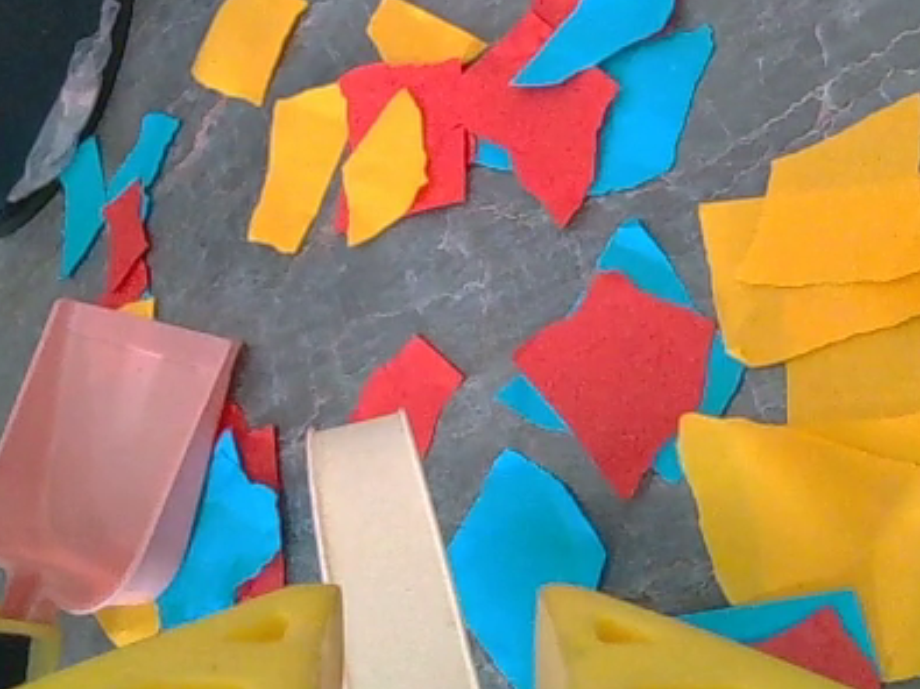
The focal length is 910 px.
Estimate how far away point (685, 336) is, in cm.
26.7
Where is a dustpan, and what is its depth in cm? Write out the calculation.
Pixel: (94, 480)
Edge pixels: (62, 608), (137, 317)
Span in pixels = sqrt((137 - 62)**2 + (608 - 317)**2) = 301 px
True span ~ 13.4 cm
Depth = focal length * true span / span in pixels = 910 * 13.4 / 301 = 40.5 cm
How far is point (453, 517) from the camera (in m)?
0.306
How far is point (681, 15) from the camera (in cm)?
29.3
